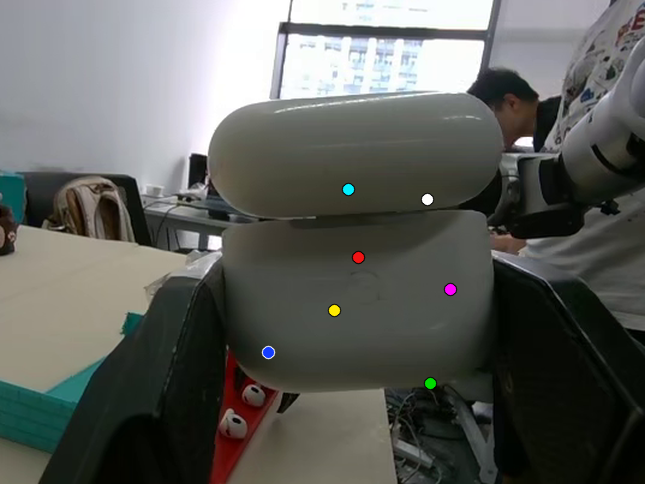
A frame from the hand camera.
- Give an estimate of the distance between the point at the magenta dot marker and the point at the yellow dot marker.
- 2.1 centimetres
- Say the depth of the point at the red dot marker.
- 8.8 centimetres
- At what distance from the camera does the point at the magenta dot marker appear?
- 8.4 centimetres
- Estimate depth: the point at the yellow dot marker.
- 8.5 centimetres
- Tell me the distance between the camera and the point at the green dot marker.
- 8.5 centimetres
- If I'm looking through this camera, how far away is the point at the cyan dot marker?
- 7.9 centimetres
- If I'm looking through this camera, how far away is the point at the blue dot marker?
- 8.6 centimetres
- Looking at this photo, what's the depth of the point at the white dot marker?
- 8.2 centimetres
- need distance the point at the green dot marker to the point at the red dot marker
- 2.6 centimetres
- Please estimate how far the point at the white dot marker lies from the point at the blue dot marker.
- 3.9 centimetres
